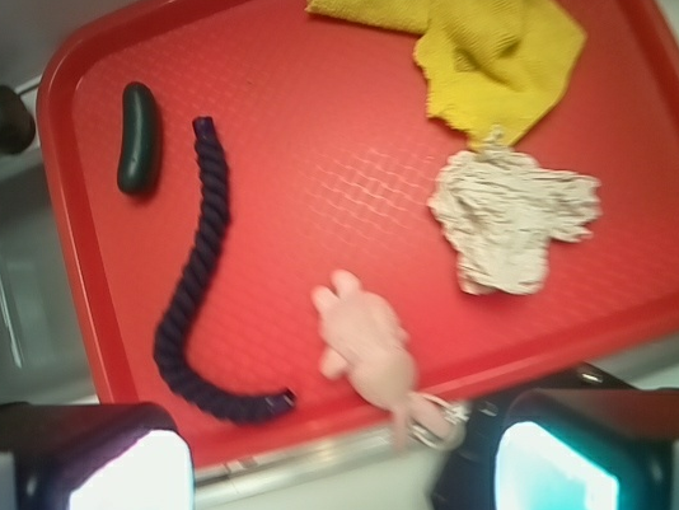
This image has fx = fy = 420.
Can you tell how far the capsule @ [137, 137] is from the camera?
0.271 metres.
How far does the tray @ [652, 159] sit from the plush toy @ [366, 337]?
0.218 metres.
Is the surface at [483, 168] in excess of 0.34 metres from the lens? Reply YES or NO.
NO.
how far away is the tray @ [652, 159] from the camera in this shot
0.265 metres.
